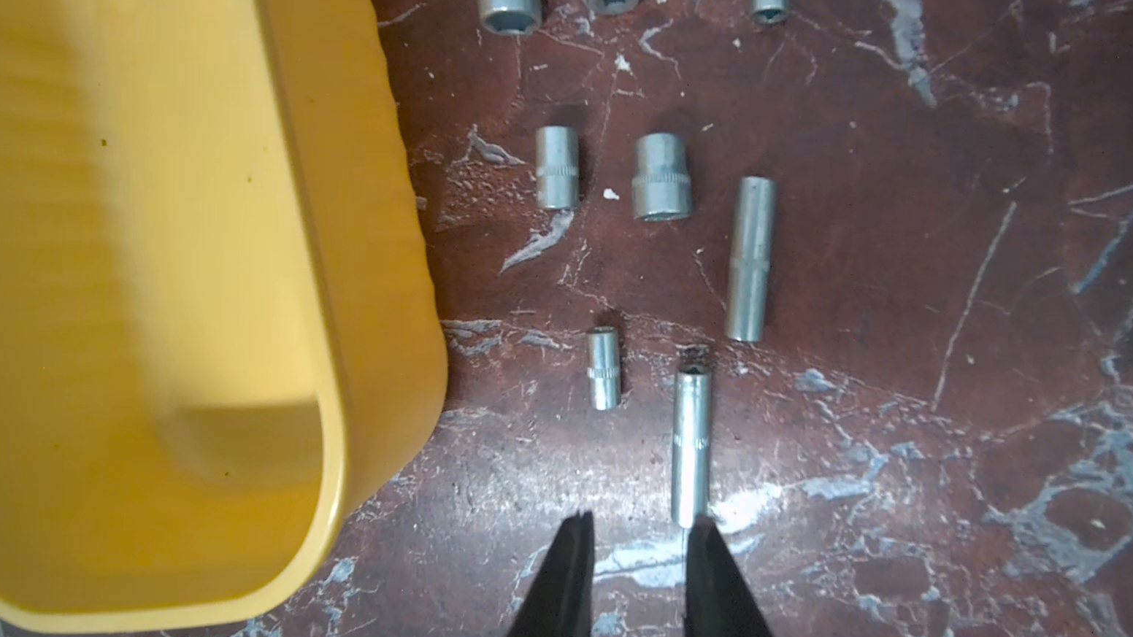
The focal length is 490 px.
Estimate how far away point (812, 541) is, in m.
0.160
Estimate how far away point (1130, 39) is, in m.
0.133
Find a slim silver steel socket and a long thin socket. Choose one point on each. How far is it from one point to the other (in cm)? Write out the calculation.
Slim silver steel socket: at (604, 366), depth ≈ 16.2 cm
Long thin socket: at (750, 257), depth ≈ 14.9 cm
Gap across the image ≈ 5.6 cm
Depth gap = 16.2 - 14.9 = 1.3 cm
Distance = √(gap across the image² + depth gap²) = √(5.6² + 1.3²) = 5.7 cm
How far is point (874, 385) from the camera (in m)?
0.153
